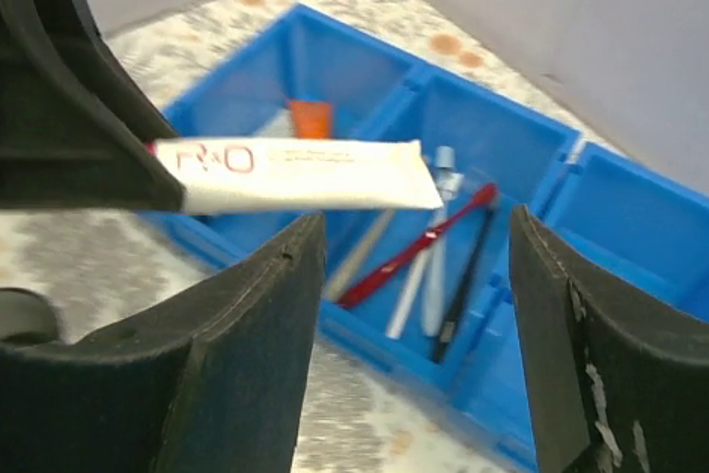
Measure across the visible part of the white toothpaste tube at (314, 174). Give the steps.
True size ≈ 12.6 cm
Endpoints: (177, 177), (428, 172)
Size in pixels = sqrt((428 - 177)^2 + (177 - 172)^2) = 251 px
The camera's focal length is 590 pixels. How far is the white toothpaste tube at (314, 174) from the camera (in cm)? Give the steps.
Distance = focal length * true size / size in pixels = 590 * 12.6 / 251 = 29.6 cm
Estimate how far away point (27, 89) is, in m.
0.228
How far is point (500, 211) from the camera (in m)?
0.576
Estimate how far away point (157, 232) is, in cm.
53.1
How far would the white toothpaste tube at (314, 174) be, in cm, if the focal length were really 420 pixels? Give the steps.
Distance = focal length * true size / size in pixels = 420 * 12.6 / 251 = 21.1 cm
